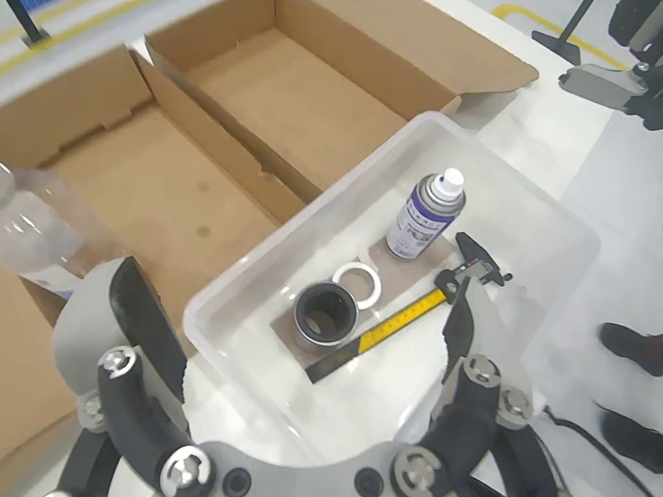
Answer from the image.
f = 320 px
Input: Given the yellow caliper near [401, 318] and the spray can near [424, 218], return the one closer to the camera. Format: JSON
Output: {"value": "spray can"}
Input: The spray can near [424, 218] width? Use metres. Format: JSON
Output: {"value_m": 0.041}
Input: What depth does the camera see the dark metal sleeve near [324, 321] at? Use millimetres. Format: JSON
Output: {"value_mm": 271}
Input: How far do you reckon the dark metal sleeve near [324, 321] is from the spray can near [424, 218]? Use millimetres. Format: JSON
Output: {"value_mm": 122}
